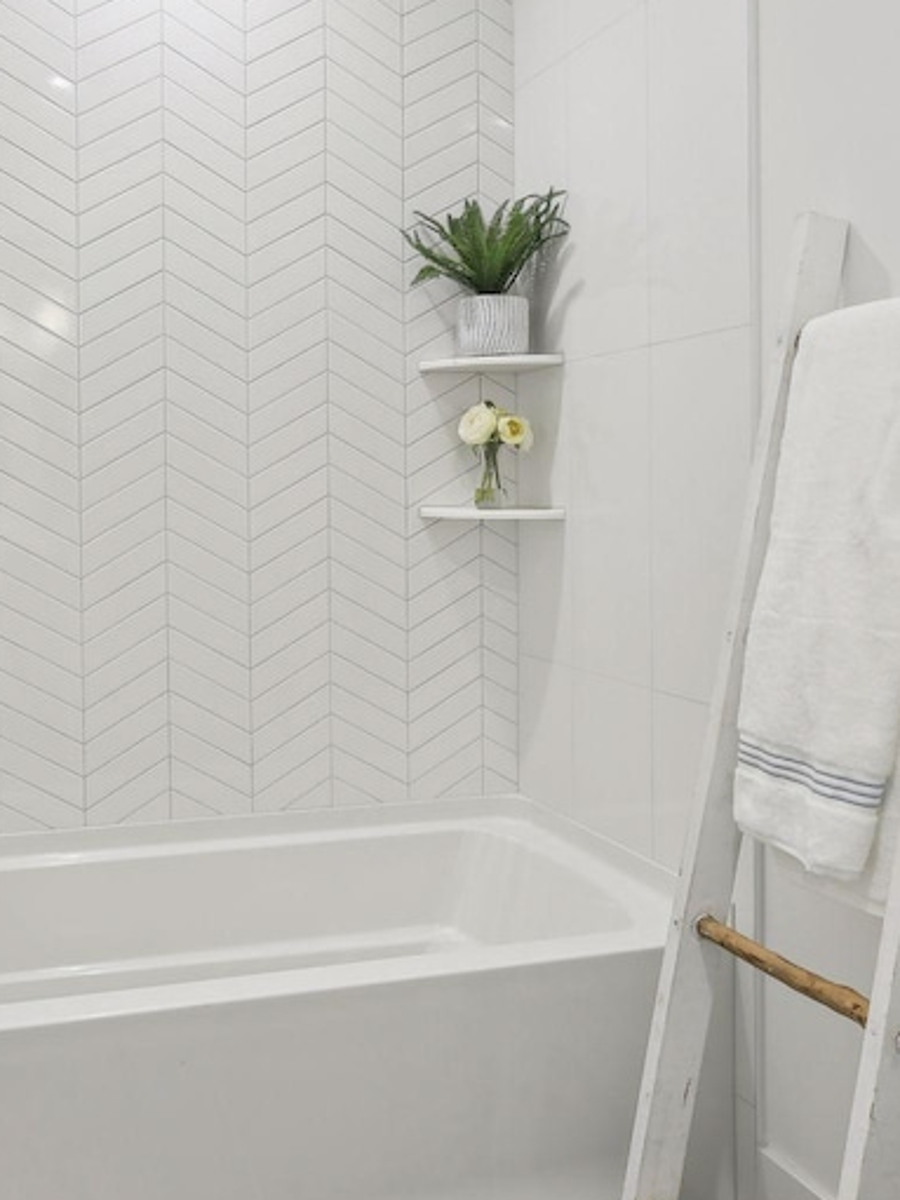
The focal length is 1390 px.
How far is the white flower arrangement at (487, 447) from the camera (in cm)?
285.0
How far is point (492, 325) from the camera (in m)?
2.824
